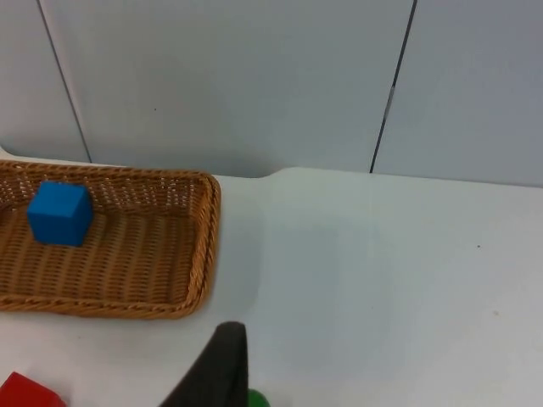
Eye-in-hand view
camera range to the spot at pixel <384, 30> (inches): 21.7
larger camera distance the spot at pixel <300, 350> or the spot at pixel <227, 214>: spot at pixel <227, 214>
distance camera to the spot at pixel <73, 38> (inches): 23.7
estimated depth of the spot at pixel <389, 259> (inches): 24.5
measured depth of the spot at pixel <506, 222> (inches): 26.2
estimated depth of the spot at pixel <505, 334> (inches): 22.2
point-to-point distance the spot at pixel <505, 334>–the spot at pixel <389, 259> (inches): 5.7
